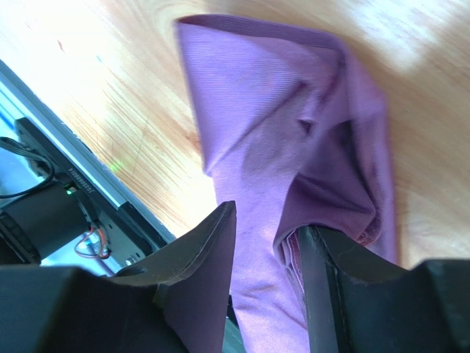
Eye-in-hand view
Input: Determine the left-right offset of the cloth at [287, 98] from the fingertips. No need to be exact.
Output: 1 cm right
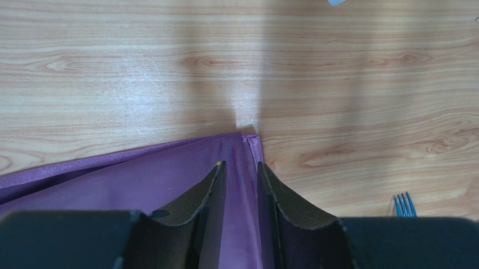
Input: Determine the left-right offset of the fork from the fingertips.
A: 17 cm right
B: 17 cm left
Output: A
